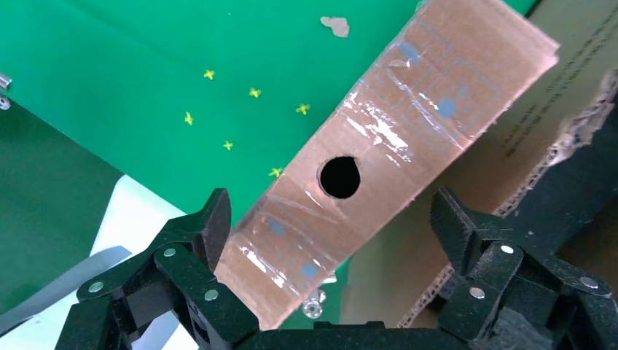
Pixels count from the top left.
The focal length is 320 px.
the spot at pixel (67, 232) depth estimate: 507 mm
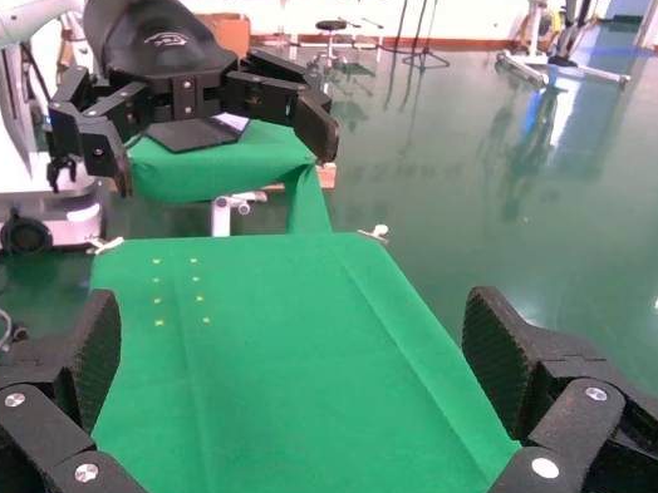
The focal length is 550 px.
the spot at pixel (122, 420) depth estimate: 650 mm
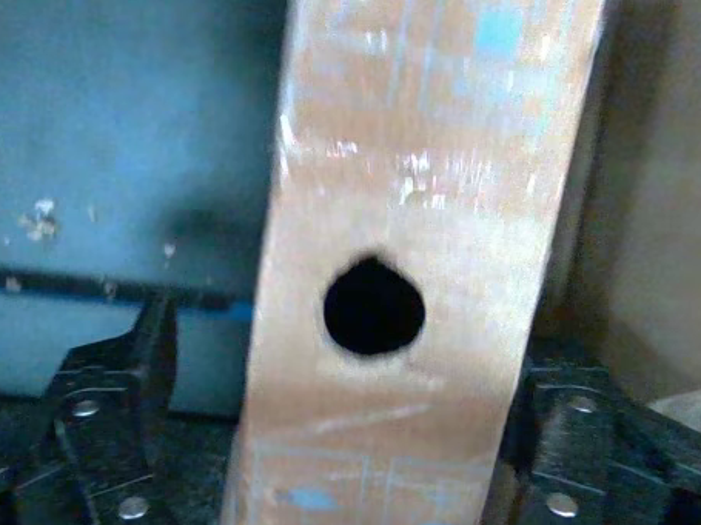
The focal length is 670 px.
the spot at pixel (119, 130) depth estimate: 224 mm
